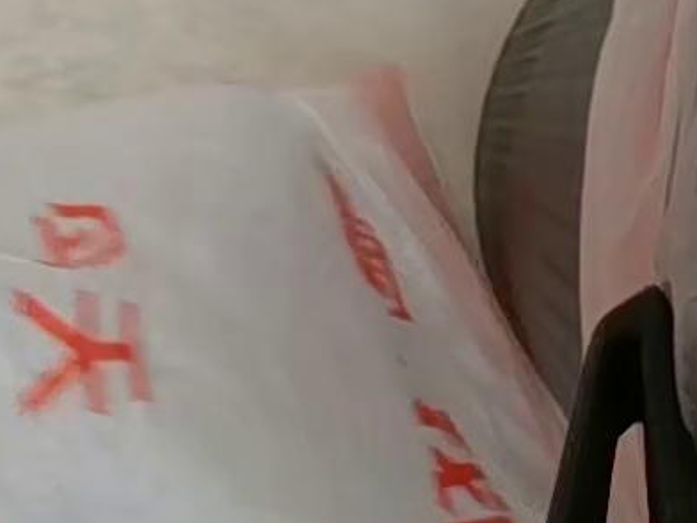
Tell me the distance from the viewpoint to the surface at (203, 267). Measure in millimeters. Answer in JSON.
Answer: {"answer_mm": 233}
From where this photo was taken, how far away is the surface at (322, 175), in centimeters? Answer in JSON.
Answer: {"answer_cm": 26.9}
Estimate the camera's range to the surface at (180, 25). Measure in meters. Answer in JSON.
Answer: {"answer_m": 0.353}
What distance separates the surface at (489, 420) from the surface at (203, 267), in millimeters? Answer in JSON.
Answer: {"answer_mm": 71}
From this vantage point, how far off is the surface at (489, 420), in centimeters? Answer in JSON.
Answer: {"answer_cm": 25.9}
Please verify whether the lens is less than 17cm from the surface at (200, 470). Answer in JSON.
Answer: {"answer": false}
